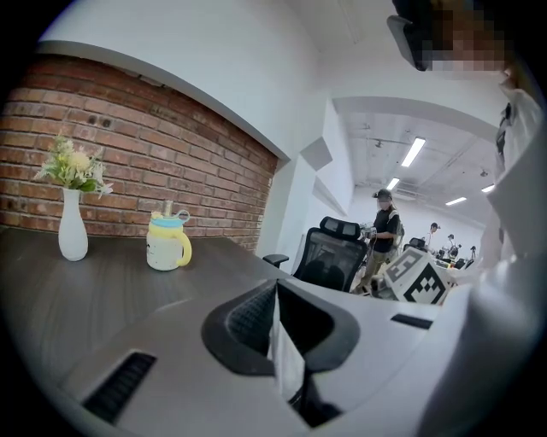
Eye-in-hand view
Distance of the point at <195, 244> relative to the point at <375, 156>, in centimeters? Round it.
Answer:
Around 464 centimeters
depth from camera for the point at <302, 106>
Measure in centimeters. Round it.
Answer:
Around 89 centimeters
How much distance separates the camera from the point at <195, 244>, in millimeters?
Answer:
Around 560 millimeters
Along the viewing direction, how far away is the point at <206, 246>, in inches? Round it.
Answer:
Around 23 inches
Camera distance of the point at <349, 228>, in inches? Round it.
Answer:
Around 41 inches
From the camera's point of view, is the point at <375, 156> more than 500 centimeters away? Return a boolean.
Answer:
False
